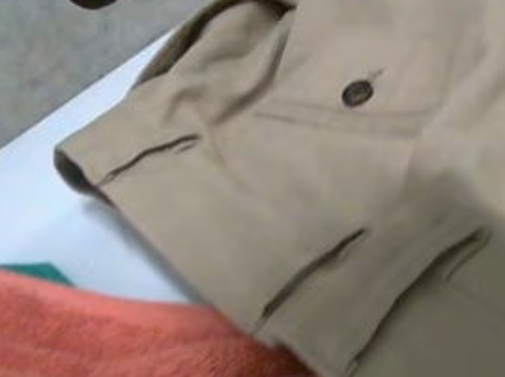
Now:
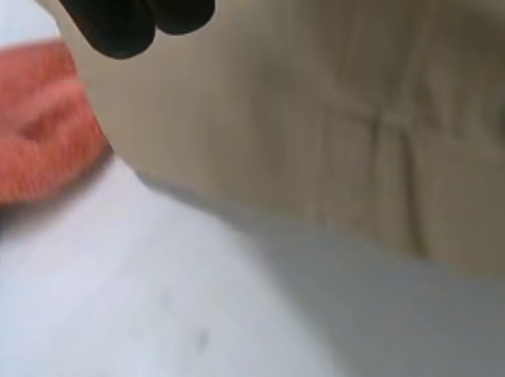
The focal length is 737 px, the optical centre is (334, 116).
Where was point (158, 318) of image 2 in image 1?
out of view
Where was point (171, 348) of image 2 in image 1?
out of view
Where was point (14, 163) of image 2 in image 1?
out of view
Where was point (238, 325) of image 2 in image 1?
out of view
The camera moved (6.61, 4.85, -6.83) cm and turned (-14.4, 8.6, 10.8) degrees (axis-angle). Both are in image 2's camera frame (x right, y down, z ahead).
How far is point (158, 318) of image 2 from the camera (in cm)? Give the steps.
Same point in image 1: out of view, so can't triangulate
Depth ~ 23.7 cm
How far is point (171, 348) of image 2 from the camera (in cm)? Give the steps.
Same point in image 1: out of view, so can't triangulate
Depth ~ 22.9 cm
